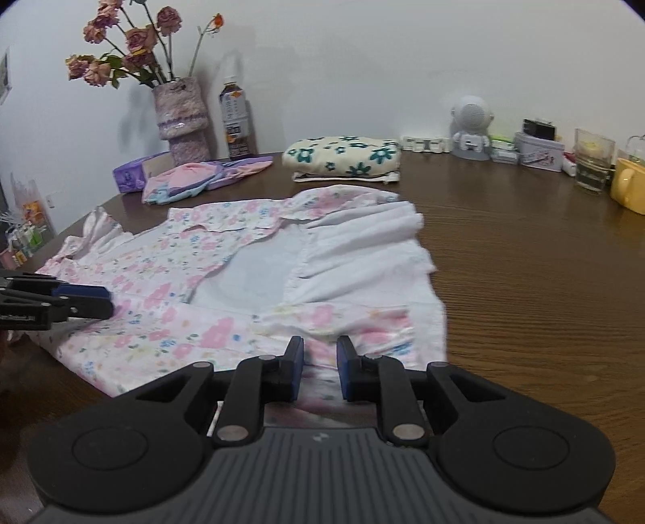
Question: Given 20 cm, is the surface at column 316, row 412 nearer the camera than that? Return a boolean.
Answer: True

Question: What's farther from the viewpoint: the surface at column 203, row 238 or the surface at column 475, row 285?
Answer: The surface at column 203, row 238.

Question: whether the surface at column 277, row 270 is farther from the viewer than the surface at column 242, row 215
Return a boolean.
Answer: False

